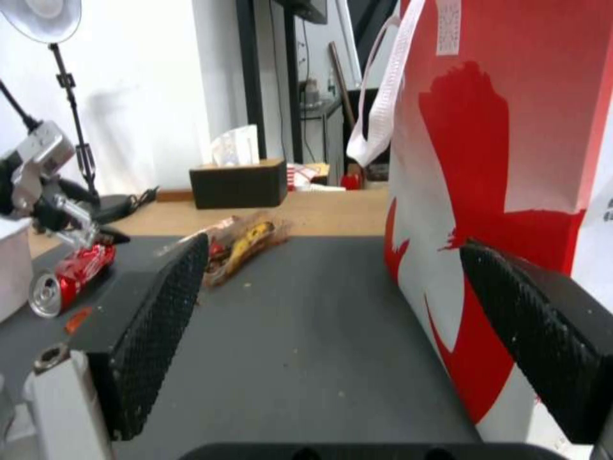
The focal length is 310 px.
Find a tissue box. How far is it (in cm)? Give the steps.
Pixel: (254, 186)
Edges: (191, 186), (286, 182)
Apparent size = sqrt((286 - 191)^2 + (186 - 182)^2) = 95 px
Actual size ≈ 23.7 cm
Depth = focal length * actual size / apparent size = 310 * 23.7 / 95 = 77.3 cm
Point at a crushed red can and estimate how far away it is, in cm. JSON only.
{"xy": [54, 289], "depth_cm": 44.4}
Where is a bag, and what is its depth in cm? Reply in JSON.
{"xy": [499, 128], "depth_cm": 17.9}
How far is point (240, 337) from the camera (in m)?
0.38
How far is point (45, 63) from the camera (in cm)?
89.6
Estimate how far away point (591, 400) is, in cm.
7.2
